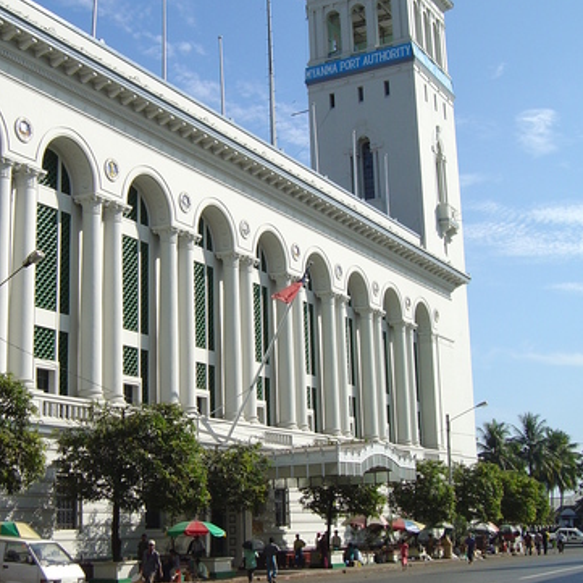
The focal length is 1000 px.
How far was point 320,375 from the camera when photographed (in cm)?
5418

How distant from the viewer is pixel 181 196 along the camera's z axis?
42.5 metres

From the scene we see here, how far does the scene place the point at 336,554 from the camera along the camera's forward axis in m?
44.0

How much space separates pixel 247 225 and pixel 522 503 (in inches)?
1203

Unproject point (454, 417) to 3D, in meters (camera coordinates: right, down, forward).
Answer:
(10.99, 8.51, 68.32)

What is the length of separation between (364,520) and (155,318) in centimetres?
1622

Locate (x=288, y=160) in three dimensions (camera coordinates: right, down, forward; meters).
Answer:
(-0.18, -6.89, 52.67)

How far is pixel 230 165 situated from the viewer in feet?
152

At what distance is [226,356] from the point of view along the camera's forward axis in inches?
1769

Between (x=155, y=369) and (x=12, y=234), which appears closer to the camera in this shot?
(x=12, y=234)

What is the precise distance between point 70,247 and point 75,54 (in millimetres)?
7141

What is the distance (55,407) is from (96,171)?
30.8 ft

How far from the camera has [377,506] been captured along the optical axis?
45.4 metres

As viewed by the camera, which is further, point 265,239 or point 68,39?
point 265,239

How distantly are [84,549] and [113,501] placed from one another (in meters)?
4.12

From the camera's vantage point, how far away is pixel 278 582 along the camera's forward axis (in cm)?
3428

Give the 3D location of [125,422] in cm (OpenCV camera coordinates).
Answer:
(-518, 408, 3090)

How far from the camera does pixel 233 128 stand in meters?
47.6

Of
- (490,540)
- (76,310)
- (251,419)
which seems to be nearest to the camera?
(76,310)

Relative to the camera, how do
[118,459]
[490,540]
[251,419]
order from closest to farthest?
[118,459]
[251,419]
[490,540]

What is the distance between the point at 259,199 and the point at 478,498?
2300 centimetres

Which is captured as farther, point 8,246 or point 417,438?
point 417,438

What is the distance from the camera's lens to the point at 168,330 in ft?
133
